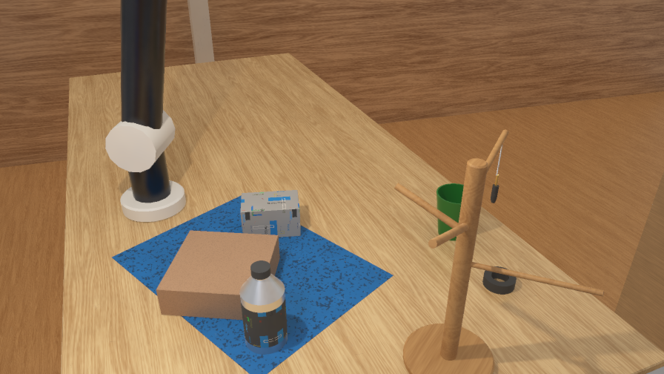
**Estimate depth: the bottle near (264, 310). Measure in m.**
Approximately 0.800 m.

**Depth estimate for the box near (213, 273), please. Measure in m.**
0.931 m, roughly.

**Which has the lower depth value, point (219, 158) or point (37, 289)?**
Looks like point (219, 158).

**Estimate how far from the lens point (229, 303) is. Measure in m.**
Maybe 0.896 m.

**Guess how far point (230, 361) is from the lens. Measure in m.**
Its depth is about 0.834 m.

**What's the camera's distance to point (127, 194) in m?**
1.211 m.

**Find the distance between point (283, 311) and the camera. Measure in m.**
Point (283, 311) sits about 0.829 m away.

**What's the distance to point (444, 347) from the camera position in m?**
0.811 m from the camera.

